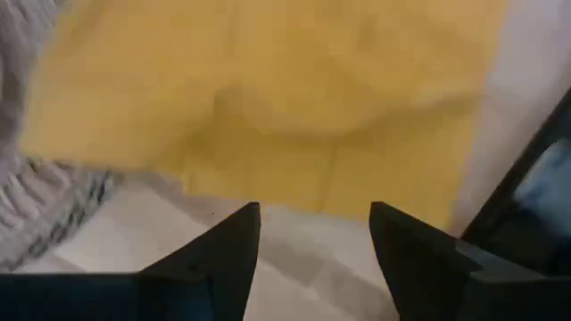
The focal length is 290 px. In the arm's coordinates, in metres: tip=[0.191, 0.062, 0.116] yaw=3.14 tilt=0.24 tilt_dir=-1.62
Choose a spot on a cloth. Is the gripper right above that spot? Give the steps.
Cloth: at (294, 102)
Going straight down, the gripper lands at: (298, 168)
Offset right in the image ≈ -0.003 m
Offset up in the image ≈ 0.051 m
Image right, in the arm's axes = (cos(yaw), sin(yaw)) = (cos(3.14), sin(3.14)) = (-1.000, 0.002)
Image up, in the arm's axes = (-sin(yaw), cos(yaw)) = (-0.002, -1.000)
Move = offset right · image right + offset up · image up = -0.003 · (-1.000, 0.002) + 0.051 · (-0.002, -1.000) = (0.003, -0.051) m
Goal = tip + move = (0.191, 0.062) + (0.003, -0.051) = (0.194, 0.011) m
Distance to move = √(0.003² + (-0.051)²) = 0.051 m
Lined up (within 0.02 m)? 0.051 ≥ 0.02, so no
